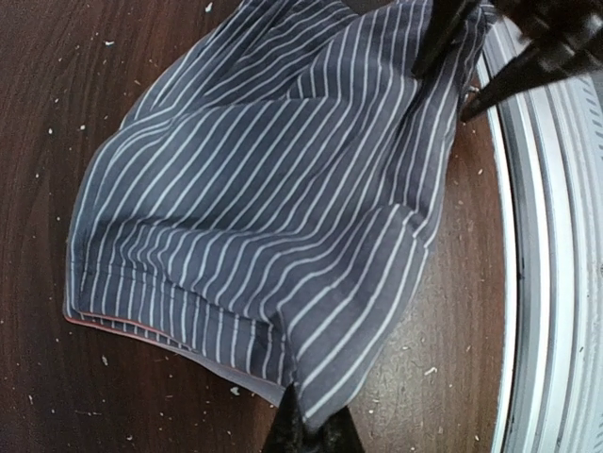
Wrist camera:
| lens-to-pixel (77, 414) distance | 12.4 cm |
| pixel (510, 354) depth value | 16.4 cm |
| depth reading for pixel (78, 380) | 12.7 cm |
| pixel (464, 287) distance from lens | 15.9 cm |
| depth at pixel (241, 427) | 13.7 cm |
